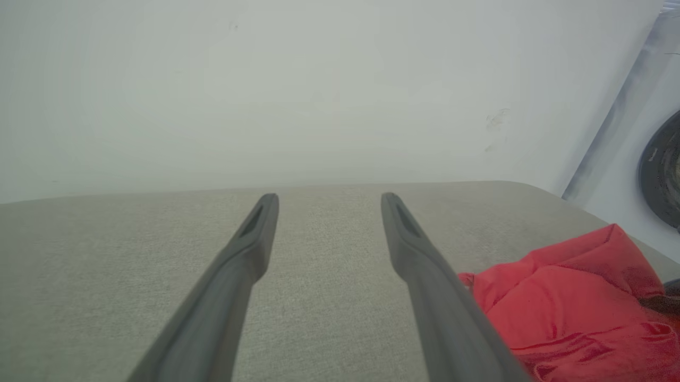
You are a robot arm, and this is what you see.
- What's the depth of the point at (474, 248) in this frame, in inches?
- around 13.5 inches
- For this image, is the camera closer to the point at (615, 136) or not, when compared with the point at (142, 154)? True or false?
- false
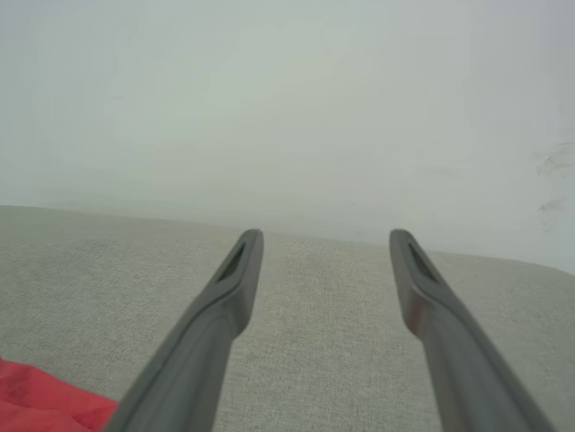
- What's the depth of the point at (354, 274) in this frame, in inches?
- around 15.6 inches
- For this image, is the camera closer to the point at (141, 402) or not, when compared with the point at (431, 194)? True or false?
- true
